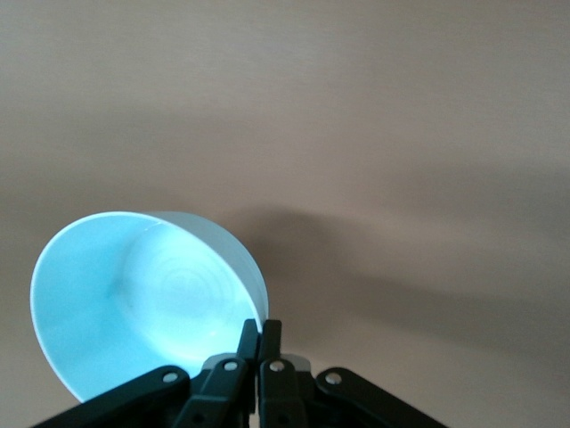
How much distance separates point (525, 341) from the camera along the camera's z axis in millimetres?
231

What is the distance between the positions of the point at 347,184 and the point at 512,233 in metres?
0.11

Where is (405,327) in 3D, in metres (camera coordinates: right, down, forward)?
(0.086, 0.081, 0.248)

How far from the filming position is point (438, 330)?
0.24m

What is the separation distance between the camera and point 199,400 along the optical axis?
9.4cm

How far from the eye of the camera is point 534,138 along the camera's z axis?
0.20m

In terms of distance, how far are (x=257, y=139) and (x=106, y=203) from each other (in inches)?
5.75

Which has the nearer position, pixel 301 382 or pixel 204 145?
pixel 301 382

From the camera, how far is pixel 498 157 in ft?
0.68

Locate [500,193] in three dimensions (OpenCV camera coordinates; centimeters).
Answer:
(13.1, -1.3, 21.1)

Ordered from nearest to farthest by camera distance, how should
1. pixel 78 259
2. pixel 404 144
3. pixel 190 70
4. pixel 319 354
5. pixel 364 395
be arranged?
pixel 364 395 < pixel 78 259 < pixel 404 144 < pixel 190 70 < pixel 319 354

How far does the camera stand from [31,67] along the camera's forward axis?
27.0 centimetres

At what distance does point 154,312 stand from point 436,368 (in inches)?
7.97

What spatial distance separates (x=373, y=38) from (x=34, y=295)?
22.5 centimetres

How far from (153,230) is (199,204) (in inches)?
3.22

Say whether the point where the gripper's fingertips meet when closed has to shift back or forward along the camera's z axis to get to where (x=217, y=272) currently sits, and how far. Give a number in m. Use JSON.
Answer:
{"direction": "forward", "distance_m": 0.022}

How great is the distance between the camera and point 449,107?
20.5 cm

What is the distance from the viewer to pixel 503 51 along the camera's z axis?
0.19m

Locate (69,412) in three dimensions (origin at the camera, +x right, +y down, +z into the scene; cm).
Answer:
(-6.0, 5.4, 9.4)

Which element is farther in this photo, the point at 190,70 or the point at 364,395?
the point at 190,70

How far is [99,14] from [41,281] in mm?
197

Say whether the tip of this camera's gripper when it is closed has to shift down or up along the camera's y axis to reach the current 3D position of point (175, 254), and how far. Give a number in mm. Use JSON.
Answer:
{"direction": "up", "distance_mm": 39}

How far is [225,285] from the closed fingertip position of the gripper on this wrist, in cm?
3.9

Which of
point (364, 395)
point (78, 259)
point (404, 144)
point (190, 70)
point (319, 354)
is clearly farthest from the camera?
point (319, 354)

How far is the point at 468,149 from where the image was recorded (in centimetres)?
20.9

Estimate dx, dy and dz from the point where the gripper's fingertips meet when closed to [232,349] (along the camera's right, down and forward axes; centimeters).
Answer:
(-2.0, 1.5, 2.8)

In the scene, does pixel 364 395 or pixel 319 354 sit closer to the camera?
pixel 364 395
